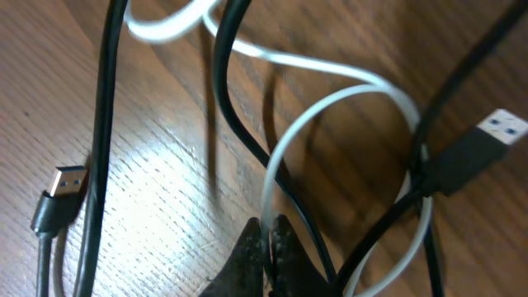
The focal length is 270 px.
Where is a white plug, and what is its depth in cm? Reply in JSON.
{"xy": [505, 126], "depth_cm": 10.9}
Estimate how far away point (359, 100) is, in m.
0.116
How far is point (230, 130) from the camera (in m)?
0.119
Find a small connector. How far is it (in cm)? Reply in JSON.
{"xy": [59, 201], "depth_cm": 12.1}
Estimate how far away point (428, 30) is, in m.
0.112
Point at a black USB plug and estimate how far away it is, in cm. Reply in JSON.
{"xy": [481, 147], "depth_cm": 10.6}
